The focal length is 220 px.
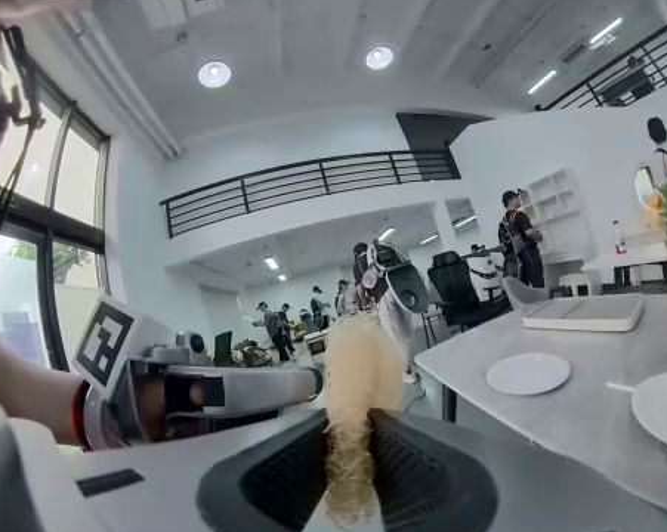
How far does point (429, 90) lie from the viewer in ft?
13.724

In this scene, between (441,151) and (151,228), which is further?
(441,151)

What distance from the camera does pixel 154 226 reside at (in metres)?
3.273

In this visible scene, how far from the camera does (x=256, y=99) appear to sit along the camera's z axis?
145.35 inches

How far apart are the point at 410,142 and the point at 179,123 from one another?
4.563 m

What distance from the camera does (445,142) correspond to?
452.3cm

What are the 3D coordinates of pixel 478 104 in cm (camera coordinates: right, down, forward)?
(348.5, -419.7, 437.8)

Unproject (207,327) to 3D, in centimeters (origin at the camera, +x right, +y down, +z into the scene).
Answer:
(-252.5, 116.6, 408.8)

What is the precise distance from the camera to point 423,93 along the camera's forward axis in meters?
4.212

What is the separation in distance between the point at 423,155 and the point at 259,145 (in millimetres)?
3325

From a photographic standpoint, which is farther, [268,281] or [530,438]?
[268,281]

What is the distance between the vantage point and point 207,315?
420.2 centimetres

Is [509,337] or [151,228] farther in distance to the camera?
[151,228]

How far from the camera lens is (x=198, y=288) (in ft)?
13.911

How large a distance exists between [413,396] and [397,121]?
17.372ft

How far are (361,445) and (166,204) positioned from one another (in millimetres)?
4814

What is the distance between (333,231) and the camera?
166.34 inches

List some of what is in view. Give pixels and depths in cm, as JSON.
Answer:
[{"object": "scrubber", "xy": [360, 370], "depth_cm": 9.5}]
